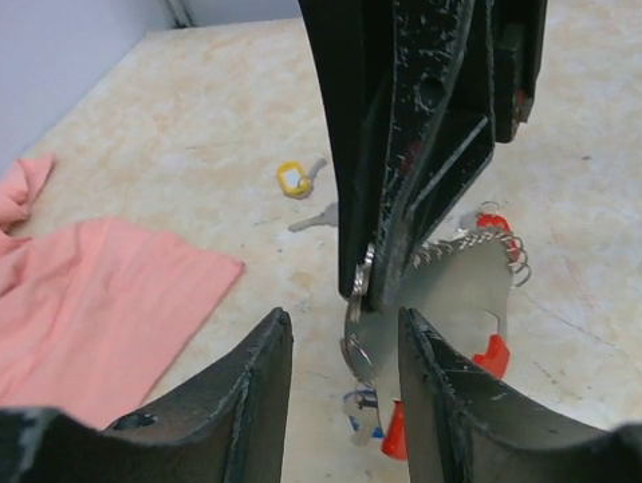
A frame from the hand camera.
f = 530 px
* **additional distance pixel column 626, row 240 beyond pixel column 189, row 421 (cm):** 26.3
* **pixel column 426, row 81 depth value (cm):** 14.5
* **viewer distance to pixel column 467, row 342 (cm):** 24.8
* **pixel column 542, row 230 camera depth (cm):** 36.2
* **pixel column 14, row 212 depth (cm):** 51.7
